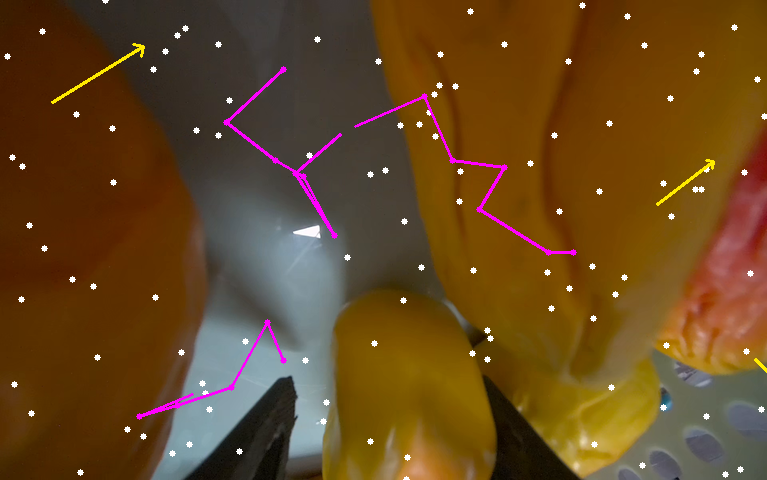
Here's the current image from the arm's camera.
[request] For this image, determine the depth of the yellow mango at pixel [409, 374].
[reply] Looks like 0.070m.
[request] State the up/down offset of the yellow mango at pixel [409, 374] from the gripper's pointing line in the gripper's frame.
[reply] I'd say 0.027m up.
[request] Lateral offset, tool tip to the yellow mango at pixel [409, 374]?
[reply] Should be 0.007m to the right.
